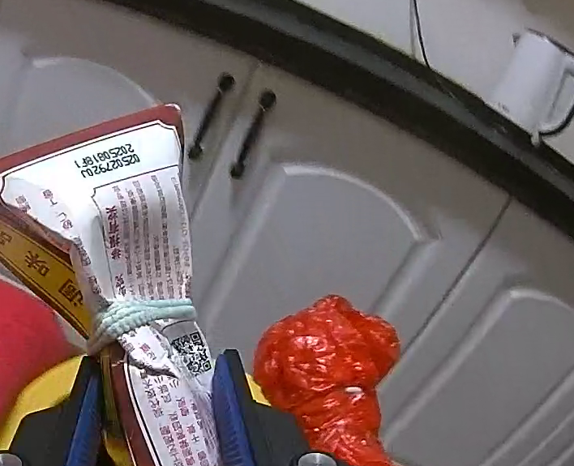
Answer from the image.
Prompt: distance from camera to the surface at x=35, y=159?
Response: 0.099 metres

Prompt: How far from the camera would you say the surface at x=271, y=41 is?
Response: 0.587 metres

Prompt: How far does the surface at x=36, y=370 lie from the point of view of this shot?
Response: 0.266 metres

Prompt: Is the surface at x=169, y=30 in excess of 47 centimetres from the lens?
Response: yes

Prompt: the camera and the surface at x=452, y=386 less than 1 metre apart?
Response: yes

